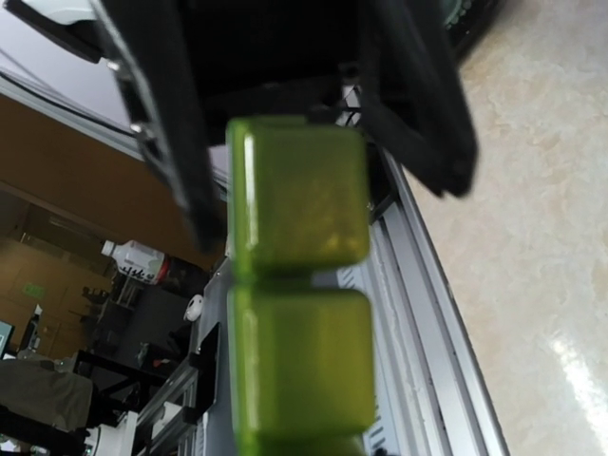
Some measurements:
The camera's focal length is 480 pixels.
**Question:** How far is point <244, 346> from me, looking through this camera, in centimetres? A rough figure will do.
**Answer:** 8 centimetres.

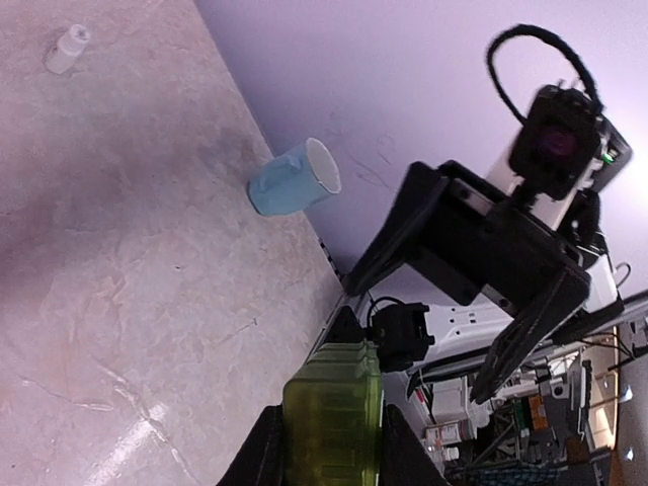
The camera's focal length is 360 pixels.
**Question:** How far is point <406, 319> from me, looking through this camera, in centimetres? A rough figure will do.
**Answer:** 47 centimetres.

